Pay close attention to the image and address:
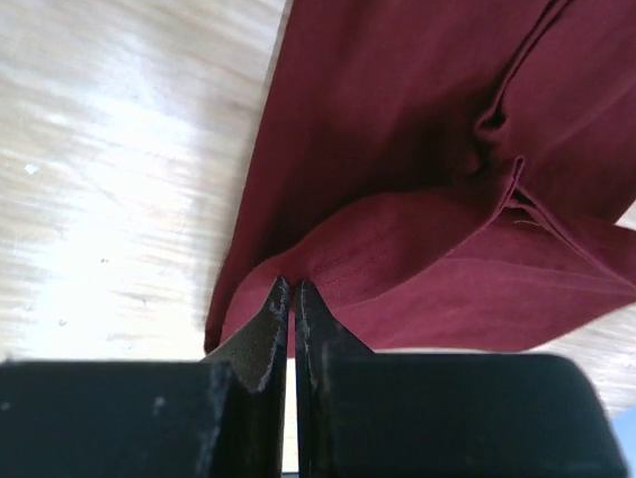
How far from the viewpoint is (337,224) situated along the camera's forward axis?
0.199m

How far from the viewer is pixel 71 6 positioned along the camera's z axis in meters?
0.142

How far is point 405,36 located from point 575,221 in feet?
0.426

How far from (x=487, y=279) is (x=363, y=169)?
4.33 inches

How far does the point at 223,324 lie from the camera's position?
263 millimetres

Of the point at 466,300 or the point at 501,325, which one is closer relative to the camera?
the point at 466,300

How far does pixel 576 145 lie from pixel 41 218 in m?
0.268

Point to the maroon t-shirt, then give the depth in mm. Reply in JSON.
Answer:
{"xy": [417, 107], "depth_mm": 196}

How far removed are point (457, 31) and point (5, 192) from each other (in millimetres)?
198

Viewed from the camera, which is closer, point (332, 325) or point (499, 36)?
point (332, 325)

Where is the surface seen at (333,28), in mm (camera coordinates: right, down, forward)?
(6, -79, 166)

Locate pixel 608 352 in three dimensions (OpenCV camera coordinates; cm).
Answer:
(29.6, 11.5, 45.6)

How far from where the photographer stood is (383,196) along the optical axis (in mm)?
207

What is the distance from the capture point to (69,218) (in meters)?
0.197

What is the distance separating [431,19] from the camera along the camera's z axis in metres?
0.169

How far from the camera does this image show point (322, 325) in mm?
101

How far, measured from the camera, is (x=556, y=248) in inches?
9.54

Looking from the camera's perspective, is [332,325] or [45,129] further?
[45,129]
